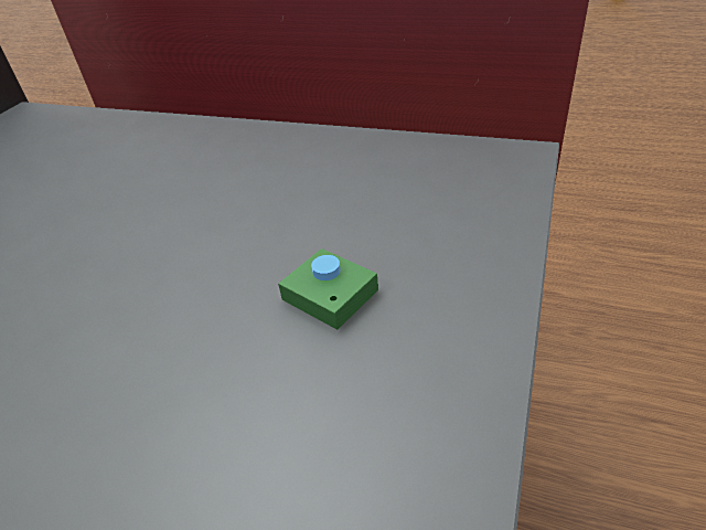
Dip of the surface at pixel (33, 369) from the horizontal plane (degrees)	0
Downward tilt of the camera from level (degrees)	40
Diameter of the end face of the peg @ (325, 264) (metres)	0.026
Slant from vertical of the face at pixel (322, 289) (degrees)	90
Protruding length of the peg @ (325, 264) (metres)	0.009
